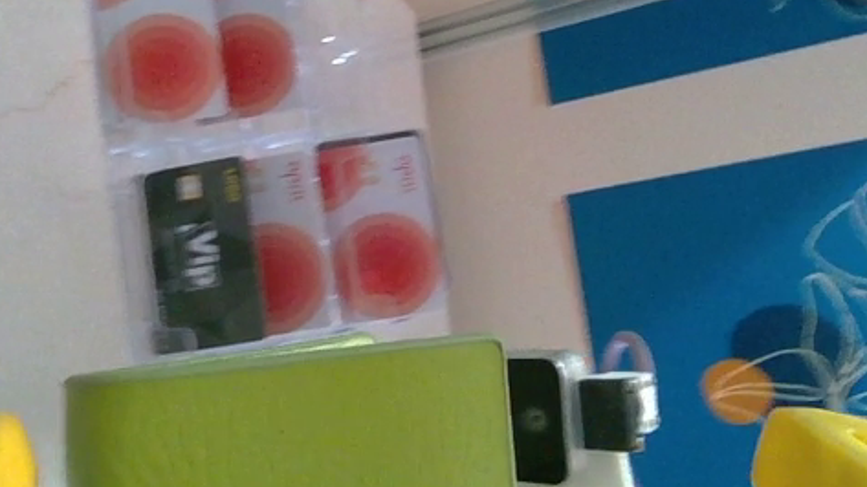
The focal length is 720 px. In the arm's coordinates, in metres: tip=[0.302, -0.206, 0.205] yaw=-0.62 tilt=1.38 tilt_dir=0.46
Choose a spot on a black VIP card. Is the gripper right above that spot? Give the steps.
Black VIP card: pixel (198, 204)
Spot straight below the gripper: left of the image
Gap right in the image: about 0.137 m
Gap up in the image: about 0.156 m
Image right, in the arm's axes = (cos(yaw), sin(yaw)) = (cos(-0.62), sin(-0.62)) = (0.814, -0.581)
Image up, in the arm's axes = (-sin(yaw), cos(yaw)) = (0.581, 0.814)
Move = gap right * image right + gap up * image up = 0.137 * (0.814, -0.581) + 0.156 * (0.581, 0.814) = (0.202, 0.047) m
Target = tip + move = (0.302, -0.206) + (0.202, 0.047) = (0.504, -0.159) m
Distance to move = sqrt(0.202^2 + 0.047^2) = 0.207 m
Lined up (within 0.02 m)? 0.207 >= 0.02, so no
